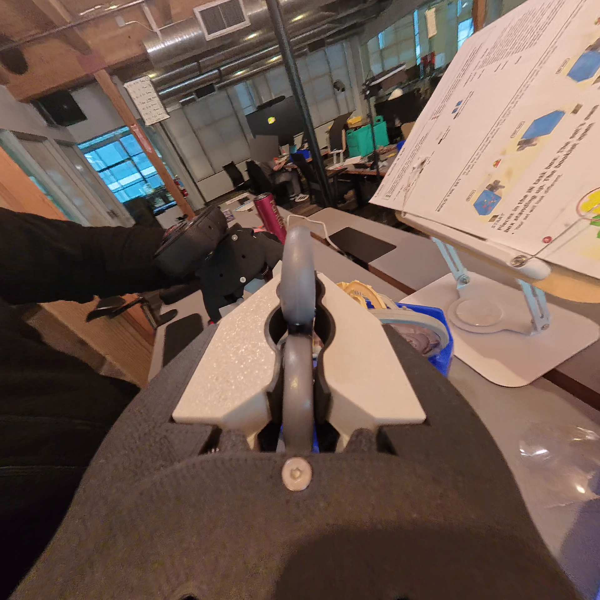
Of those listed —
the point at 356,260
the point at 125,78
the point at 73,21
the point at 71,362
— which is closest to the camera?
the point at 71,362

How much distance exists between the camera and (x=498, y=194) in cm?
27.1

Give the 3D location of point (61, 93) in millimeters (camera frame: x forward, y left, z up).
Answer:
(4361, 4134, 3571)

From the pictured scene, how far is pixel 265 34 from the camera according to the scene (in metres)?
4.753

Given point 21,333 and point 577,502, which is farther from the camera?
point 21,333

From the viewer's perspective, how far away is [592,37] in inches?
9.26

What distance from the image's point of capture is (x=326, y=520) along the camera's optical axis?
43mm

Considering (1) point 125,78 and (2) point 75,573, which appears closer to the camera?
(2) point 75,573

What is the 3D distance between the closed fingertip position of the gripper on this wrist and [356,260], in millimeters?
585

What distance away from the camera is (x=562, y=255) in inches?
8.51

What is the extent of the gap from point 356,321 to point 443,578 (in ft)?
0.223

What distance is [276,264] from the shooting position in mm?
255

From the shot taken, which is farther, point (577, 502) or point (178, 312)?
point (178, 312)

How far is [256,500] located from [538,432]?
365 millimetres

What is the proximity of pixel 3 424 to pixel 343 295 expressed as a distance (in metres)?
0.317

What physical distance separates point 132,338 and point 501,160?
1124 mm

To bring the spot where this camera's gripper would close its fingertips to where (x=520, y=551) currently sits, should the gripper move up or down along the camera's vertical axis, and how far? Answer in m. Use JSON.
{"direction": "down", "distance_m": 0.057}

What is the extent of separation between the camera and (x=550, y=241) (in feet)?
0.738

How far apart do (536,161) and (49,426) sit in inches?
21.40

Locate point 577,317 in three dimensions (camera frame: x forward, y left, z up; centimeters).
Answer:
(34.9, -38.4, -2.5)

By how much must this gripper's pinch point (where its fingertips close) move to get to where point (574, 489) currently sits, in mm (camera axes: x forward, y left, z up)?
(79, -252, -190)

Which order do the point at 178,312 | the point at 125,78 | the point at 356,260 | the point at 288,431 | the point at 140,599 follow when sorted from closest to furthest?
the point at 140,599 → the point at 288,431 → the point at 356,260 → the point at 178,312 → the point at 125,78

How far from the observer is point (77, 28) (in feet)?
11.513

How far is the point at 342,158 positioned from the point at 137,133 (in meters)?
3.579

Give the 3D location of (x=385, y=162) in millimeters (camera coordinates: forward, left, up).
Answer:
(2492, -849, 1360)

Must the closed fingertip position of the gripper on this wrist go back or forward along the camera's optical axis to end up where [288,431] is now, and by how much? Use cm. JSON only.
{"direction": "back", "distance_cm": 7.7}

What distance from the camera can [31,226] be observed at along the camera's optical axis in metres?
0.320
